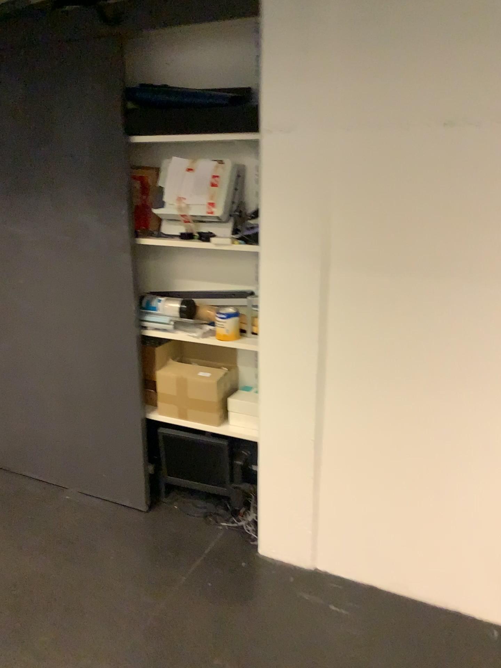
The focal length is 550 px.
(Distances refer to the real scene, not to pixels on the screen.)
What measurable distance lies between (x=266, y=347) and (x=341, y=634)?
102 centimetres

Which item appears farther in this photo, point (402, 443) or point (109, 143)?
point (109, 143)

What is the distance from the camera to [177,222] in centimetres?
226

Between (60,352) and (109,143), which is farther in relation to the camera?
(60,352)

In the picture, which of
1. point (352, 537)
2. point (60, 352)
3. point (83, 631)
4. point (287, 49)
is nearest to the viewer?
point (287, 49)

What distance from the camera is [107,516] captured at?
2582 millimetres

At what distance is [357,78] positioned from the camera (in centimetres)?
169

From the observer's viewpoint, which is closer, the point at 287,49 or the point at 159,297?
the point at 287,49

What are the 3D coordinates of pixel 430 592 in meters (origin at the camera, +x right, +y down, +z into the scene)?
(0.66, 0.97, 2.02)

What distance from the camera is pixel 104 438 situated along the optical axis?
259 centimetres

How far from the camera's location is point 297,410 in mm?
2041

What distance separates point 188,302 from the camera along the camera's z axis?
2512 mm

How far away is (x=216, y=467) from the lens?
2510mm

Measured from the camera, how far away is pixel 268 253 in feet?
6.36

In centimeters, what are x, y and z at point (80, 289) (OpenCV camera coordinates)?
(-74, -16, 242)

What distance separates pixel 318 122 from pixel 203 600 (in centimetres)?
174

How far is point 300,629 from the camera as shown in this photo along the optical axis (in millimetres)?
1930

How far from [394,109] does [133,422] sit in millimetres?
1662

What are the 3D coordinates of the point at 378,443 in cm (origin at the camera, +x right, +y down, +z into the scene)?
(46, 42, 197)

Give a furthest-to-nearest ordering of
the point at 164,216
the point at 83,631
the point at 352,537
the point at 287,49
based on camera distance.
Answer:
the point at 164,216
the point at 352,537
the point at 83,631
the point at 287,49

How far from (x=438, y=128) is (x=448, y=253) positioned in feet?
1.22

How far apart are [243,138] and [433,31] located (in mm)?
722

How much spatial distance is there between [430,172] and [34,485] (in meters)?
2.38
